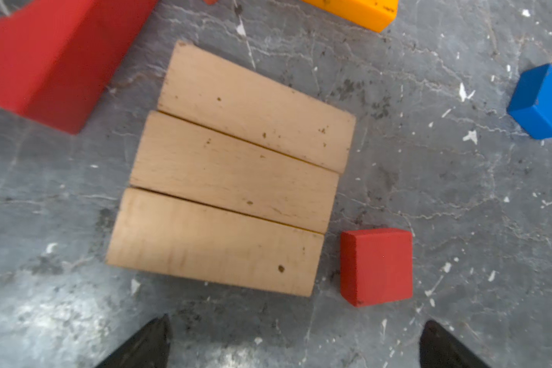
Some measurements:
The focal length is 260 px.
Viewed upside down, would the blue cube at (542, 100) look lower in the photo than the red cube at (376, 266)? Answer: Yes.
If the photo were rotated 180 degrees, would the red cube at (376, 266) be to the right or left of the blue cube at (542, 100)? Answer: Right.
Once the picture is rotated 180 degrees, which would have the smaller top-origin y pixel value, the blue cube at (542, 100) or the red cube at (376, 266)? Answer: The red cube.
If the blue cube at (542, 100) were turned to face the red cube at (376, 266), would it be facing to the right or left in the photo? Answer: Left.
